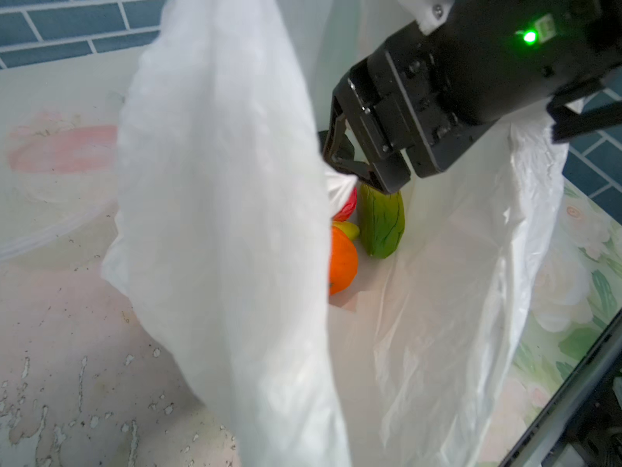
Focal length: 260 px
<question>how far away is the spot at pixel (107, 349) from the camera in this shot
Roughly is fine. Answer in a sentence.</question>
<answer>Its depth is about 23 centimeters.</answer>
<question>Which one is more distant from the lens: the spot at pixel (0, 241) or the spot at pixel (423, 143)? Tell me briefly.</question>
<answer>Probably the spot at pixel (0, 241).</answer>
<question>At what distance from the camera does the spot at pixel (112, 354) appear? Roughly is fine. Answer in a sentence.</question>
<answer>Its depth is about 22 centimeters.</answer>
<question>how far is the spot at pixel (159, 414) from the spot at pixel (0, 241) in real life
Roughly is fine. Tell me briefly.</question>
<answer>Just about 24 centimeters.</answer>
<question>For this image, determine the depth of the spot at pixel (159, 414). Roughly is fine. Answer in a sentence.</question>
<answer>Its depth is about 21 centimeters.</answer>
<question>Camera-to-spot at pixel (119, 349) range? Roughly is fine. Answer in a sentence.</question>
<answer>I'd estimate 23 centimeters.</answer>
<question>I want to know how far the spot at pixel (119, 349) is from the spot at pixel (423, 143). Roughly is fine. Tell me briefly.</question>
<answer>Close to 29 centimeters.</answer>
<question>Estimate the camera's range to the spot at pixel (458, 150). Roughly is fine. Tell me briefly.</question>
<answer>14 centimeters, roughly.</answer>
